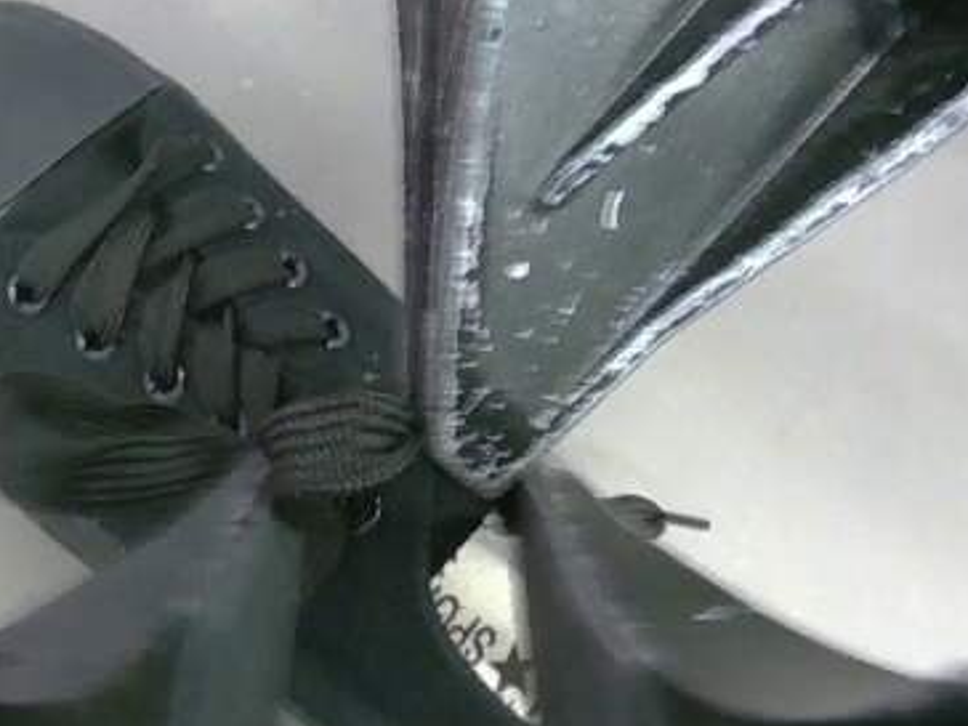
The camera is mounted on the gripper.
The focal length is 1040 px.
<question>Left or right: which way must the jaws travel to line up with the shoe @ column 118, row 309?</question>
<answer>Left.</answer>
<question>distance camera the shoe @ column 118, row 309
A rough figure will do.</question>
<answer>Approximately 8 inches.</answer>
